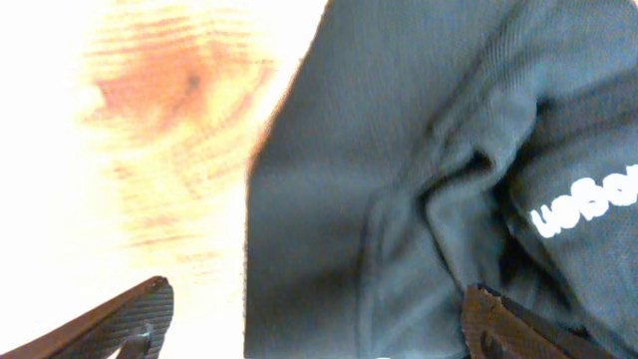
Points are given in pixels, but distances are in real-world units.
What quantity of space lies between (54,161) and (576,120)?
0.721 feet

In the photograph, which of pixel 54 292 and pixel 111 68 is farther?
pixel 54 292

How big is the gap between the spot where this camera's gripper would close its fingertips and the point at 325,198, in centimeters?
6.1

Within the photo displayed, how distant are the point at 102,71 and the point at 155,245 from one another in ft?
0.260

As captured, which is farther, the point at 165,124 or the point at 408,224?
the point at 408,224

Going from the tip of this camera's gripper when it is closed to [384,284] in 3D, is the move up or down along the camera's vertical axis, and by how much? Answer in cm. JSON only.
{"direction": "down", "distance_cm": 2.0}

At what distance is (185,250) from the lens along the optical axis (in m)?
0.155

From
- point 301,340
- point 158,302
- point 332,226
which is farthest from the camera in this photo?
point 301,340

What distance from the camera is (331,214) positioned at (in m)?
0.154

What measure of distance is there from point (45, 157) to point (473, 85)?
0.184 meters

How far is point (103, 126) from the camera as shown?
133 mm

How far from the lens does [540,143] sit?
13.8cm

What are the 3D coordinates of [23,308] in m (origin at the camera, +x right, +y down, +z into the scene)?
(-0.147, 0.064, 0.160)

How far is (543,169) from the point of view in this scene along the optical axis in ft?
0.441

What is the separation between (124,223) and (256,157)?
2.75 inches

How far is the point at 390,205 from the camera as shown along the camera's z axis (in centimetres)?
15.4

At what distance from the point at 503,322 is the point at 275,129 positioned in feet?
0.343

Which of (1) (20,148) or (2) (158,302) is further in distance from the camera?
(1) (20,148)

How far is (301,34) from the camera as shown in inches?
5.00

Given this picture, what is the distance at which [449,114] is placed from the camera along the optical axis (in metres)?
0.141

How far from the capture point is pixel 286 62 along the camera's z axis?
13.0 cm

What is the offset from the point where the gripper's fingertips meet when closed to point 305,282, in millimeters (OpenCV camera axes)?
(-6, 19, 71)

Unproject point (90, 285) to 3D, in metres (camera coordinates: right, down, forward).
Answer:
(-0.113, 0.052, 0.158)

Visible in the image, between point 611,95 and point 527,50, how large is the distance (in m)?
0.038

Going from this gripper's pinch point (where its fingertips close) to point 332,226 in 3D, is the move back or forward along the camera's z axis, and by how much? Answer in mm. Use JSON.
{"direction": "forward", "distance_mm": 61}

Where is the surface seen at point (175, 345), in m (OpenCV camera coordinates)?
(-0.078, 0.090, 0.174)

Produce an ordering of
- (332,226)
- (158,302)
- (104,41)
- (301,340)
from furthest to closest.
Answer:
(301,340), (332,226), (104,41), (158,302)
